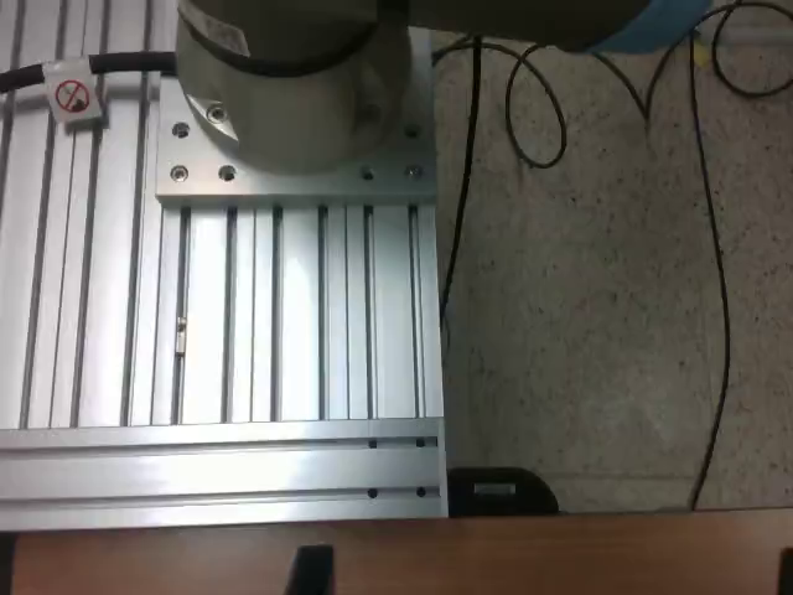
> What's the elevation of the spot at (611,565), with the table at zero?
The spot at (611,565) is 2.0 cm above the table.
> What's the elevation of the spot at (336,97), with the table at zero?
Measured up from the table, the spot at (336,97) is at 8.8 cm.
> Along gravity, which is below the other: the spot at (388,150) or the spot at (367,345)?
Of the spot at (388,150) and the spot at (367,345), the spot at (367,345) is lower.
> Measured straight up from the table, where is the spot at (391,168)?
Relative to the table, the height of the spot at (391,168) is 2.1 cm.
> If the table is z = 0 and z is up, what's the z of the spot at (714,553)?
The spot at (714,553) is 2.2 cm above the table.
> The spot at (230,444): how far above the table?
Measured up from the table, the spot at (230,444) is at 0.0 cm.
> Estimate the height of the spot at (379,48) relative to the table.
The spot at (379,48) is 9.5 cm above the table.
